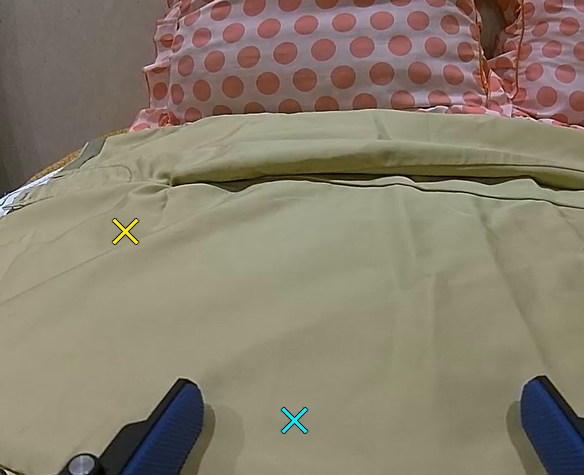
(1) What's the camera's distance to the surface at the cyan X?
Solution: 10.6 cm
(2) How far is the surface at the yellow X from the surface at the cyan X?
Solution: 16.2 cm
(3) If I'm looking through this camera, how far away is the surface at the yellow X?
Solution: 21.7 cm
